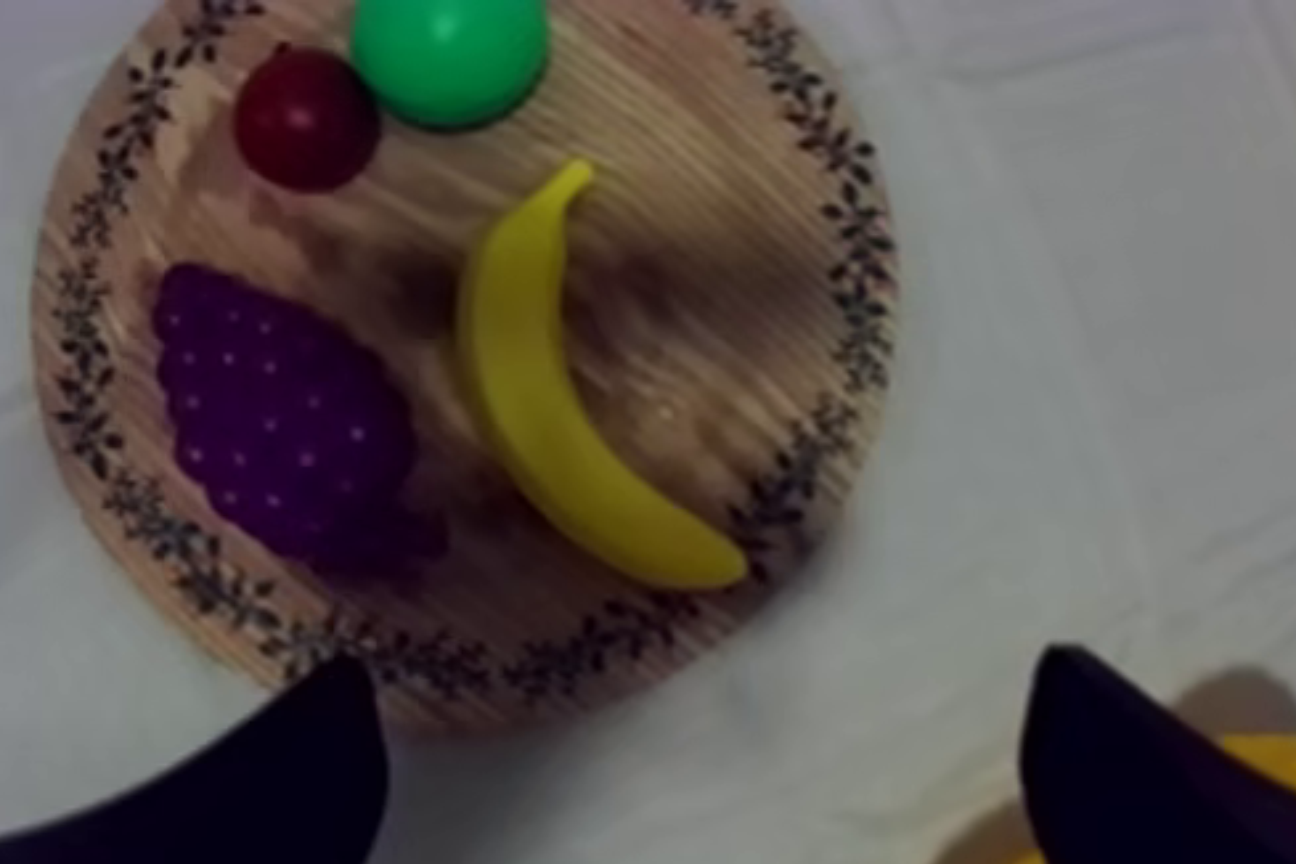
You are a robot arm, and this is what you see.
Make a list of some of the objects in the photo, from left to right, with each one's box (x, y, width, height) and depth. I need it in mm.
round wooden board: [32, 0, 864, 734]; 350 mm
purple grape bunch: [154, 262, 289, 310]; 273 mm
red cherry: [233, 48, 149, 145]; 281 mm
yellow banana: [459, 162, 288, 429]; 303 mm

